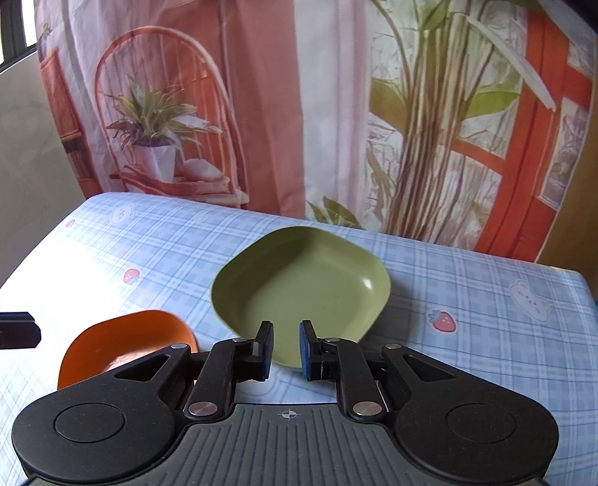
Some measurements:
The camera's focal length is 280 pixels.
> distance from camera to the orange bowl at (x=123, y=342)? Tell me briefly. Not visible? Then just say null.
The estimated depth of the orange bowl at (x=123, y=342) from the camera is 233mm.
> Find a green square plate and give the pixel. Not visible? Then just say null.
(x=299, y=284)
